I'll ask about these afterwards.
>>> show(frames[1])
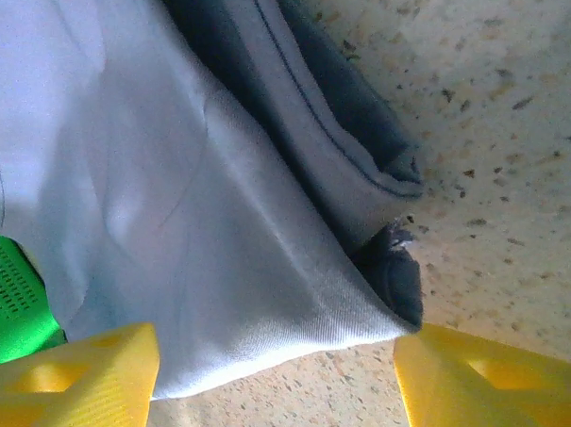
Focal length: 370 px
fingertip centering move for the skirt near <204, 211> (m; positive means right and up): [-0.021, 0.023]
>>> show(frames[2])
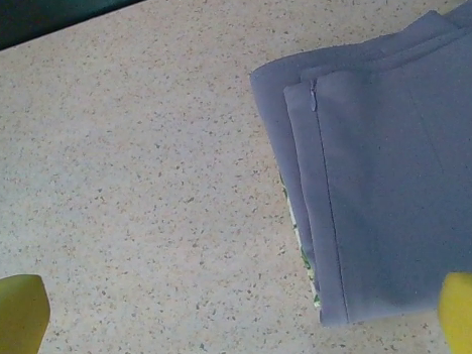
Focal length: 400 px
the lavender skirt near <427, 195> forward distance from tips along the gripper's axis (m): 0.155
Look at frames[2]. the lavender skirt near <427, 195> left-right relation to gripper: right
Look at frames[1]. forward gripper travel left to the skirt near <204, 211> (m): 0.027
